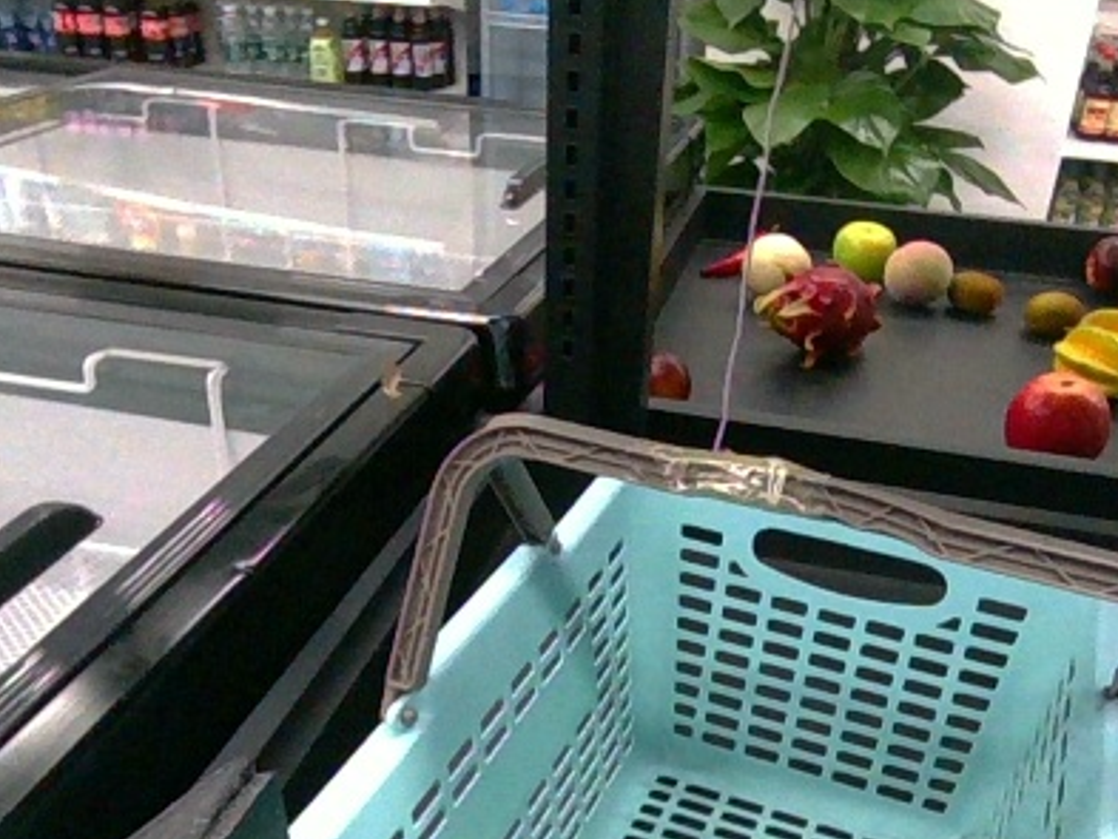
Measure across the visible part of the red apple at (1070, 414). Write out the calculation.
Real span ≈ 9.3 cm
Edges: (1009, 406), (1110, 420)
Apparent span = √((1110 − 1009)² + (420 − 406)²) = 102 px
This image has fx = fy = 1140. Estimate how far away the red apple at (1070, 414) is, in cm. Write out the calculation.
Depth = focal length × real span ÷ apparent span = 1140 × 9.3 ÷ 102 = 103.9 cm
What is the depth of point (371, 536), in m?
0.74
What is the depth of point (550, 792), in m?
0.60
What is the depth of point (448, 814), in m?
0.49
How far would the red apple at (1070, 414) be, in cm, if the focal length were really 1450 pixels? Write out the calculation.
Depth = focal length × real span ÷ apparent span = 1450 × 9.3 ÷ 102 = 132.2 cm
